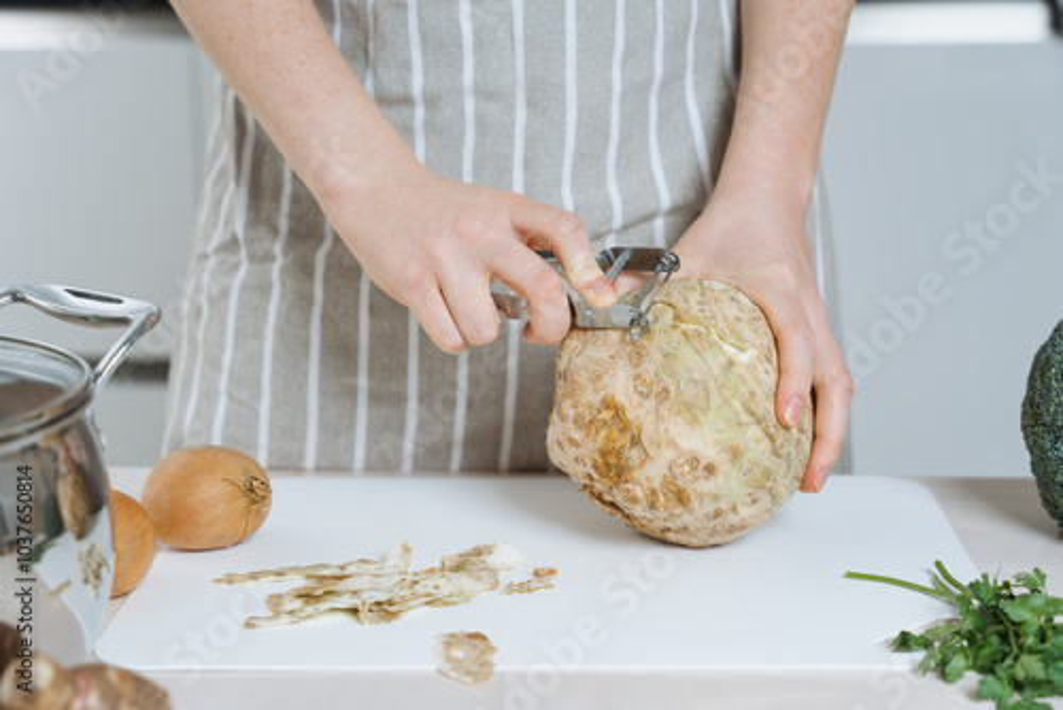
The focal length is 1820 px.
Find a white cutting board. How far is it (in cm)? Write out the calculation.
Position in the image: (587, 598)
Edge pixels: (115, 617), (970, 572)
Size in the image = sqrt((970 - 115)^2 + (617 - 572)^2) = 856 px
Real size ≈ 49.0 cm
Distance = focal length * real size / size in the image = 1820 * 49.0 / 856 = 104.2 cm
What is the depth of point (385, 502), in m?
1.17
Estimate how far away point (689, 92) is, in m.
1.29
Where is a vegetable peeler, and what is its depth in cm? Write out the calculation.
Position in the image: (613, 271)
Edge pixels: (496, 307), (677, 268)
Size in the image = sqrt((677 - 496)^2 + (307 - 268)^2) = 185 px
Real size ≈ 11.0 cm
Distance = focal length * real size / size in the image = 1820 * 11.0 / 185 = 108.2 cm
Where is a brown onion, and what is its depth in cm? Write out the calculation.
Position in the image: (207, 498)
Edge pixels: (145, 502), (271, 492)
Size in the image = sqrt((271 - 145)^2 + (502 - 492)^2) = 126 px
Real size ≈ 7.5 cm
Distance = focal length * real size / size in the image = 1820 * 7.5 / 126 = 108.3 cm
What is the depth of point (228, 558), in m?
1.08
